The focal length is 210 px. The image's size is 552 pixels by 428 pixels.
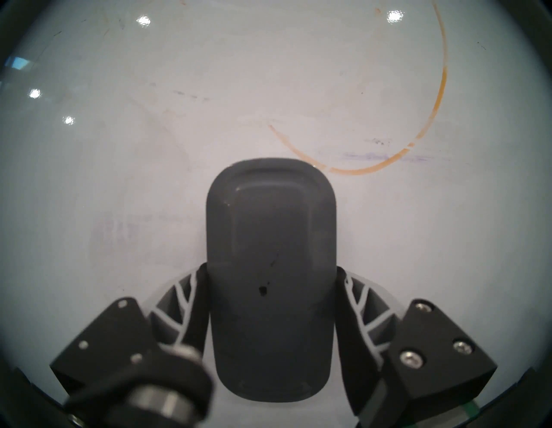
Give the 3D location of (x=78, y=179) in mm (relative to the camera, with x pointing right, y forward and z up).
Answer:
(-127, 116, 21)

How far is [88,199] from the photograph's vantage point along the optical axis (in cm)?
11.7

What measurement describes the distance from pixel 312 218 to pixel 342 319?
4.4 cm

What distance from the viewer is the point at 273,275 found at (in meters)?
0.090

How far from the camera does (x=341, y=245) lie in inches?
4.69

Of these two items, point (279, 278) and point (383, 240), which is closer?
point (279, 278)

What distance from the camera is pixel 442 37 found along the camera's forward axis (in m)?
0.098

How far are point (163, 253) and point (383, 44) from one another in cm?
17.7

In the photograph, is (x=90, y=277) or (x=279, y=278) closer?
(x=279, y=278)

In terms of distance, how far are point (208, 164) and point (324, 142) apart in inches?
2.52

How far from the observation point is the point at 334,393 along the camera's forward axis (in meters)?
0.135

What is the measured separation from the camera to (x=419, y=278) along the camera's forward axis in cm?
12.1

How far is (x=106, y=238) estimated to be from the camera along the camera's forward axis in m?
0.121

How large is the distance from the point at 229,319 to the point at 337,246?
0.069 m

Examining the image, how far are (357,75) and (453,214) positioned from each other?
100mm

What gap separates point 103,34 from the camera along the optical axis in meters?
0.101

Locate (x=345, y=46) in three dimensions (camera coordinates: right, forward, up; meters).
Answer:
(0.039, 0.103, 0.091)

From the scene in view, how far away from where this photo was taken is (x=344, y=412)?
0.137 m

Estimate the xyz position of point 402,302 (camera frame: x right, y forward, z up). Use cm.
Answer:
(8.2, 12.4, -5.7)

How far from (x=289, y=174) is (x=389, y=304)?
6.4 centimetres
